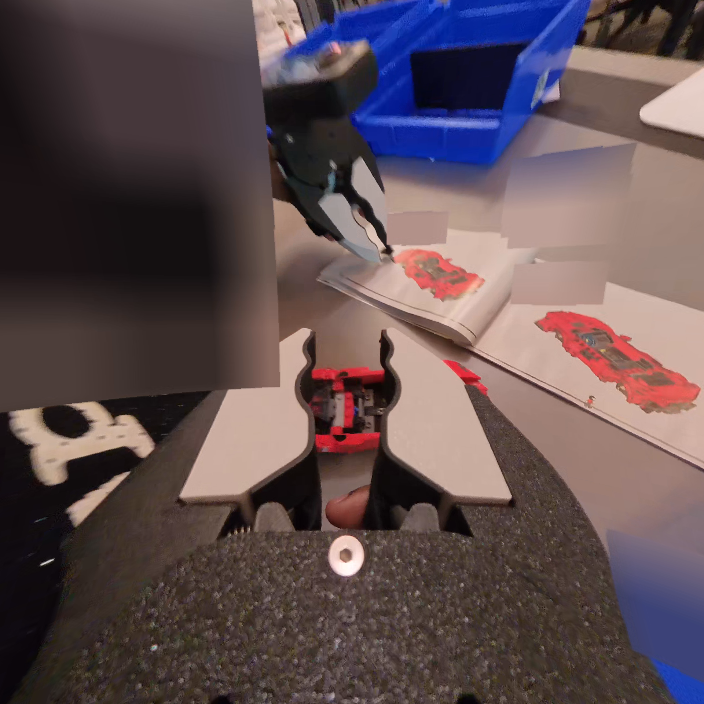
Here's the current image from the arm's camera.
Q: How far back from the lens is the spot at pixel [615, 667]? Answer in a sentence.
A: The distance from the camera to the spot at pixel [615, 667] is 42 millimeters.
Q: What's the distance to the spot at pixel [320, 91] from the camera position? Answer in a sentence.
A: Judging by eye, the spot at pixel [320, 91] is 192 millimeters from the camera.
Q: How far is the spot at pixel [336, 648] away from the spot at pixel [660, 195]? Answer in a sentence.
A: Measured point to point, the spot at pixel [336, 648] and the spot at pixel [660, 195] are 462 millimeters apart.
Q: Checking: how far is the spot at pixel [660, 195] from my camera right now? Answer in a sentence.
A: The camera is separated from the spot at pixel [660, 195] by 305 millimeters.
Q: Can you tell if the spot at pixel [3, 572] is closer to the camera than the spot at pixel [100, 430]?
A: yes
